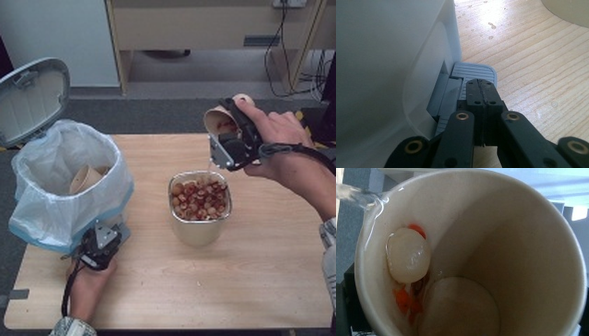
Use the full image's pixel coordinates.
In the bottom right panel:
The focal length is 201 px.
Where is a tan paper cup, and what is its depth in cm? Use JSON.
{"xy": [474, 260], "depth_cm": 14.1}
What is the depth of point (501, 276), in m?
0.125
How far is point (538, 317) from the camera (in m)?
0.080
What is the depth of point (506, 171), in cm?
137.8
